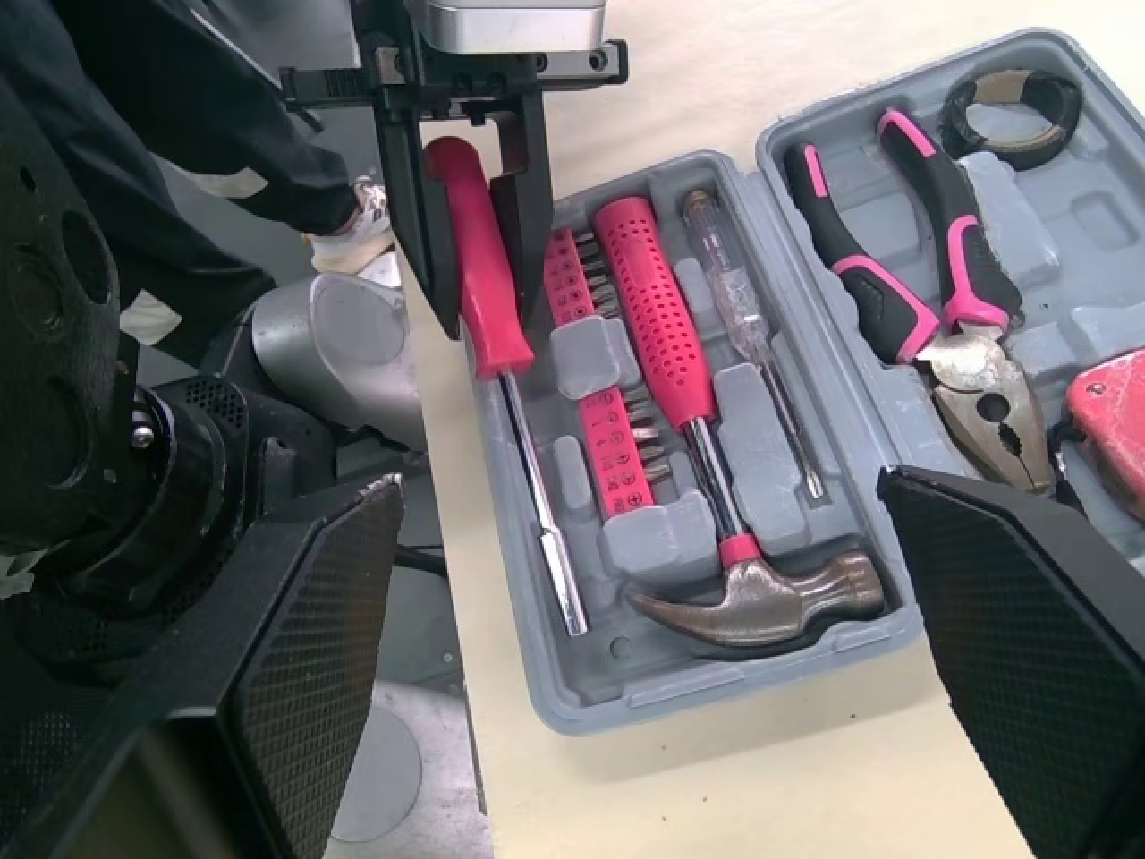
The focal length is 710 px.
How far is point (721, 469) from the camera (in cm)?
23.2
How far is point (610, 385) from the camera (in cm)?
25.2
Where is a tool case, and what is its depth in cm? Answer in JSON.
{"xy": [1070, 251], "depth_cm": 23.7}
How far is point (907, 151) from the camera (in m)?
0.260
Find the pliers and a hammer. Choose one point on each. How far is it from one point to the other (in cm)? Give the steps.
Pliers: at (984, 398), depth ≈ 21.7 cm
Hammer: at (764, 607), depth ≈ 21.1 cm
Gap in the image plane ≈ 9.4 cm
Depth gap = 21.7 − 21.1 = 0.6 cm
Total distance = √(gap in the image plane² + depth gap²) = √(9.4² + 0.6²) = 9.4 cm
